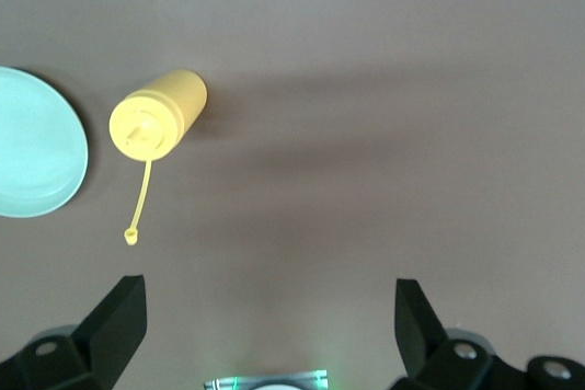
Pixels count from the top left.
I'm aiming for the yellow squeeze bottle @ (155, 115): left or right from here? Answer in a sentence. Measured against the claw, the yellow squeeze bottle @ (155, 115) lies left.
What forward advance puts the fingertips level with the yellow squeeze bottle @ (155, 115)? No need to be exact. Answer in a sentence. In the pointing direction, the distance still to close between the jaws and the yellow squeeze bottle @ (155, 115) is 9 inches.
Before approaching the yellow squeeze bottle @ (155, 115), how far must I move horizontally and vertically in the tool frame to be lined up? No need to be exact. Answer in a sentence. In gripper coordinates, pointing the fingers straight at the yellow squeeze bottle @ (155, 115) calls for a shift of 5 inches left and 2 inches up.
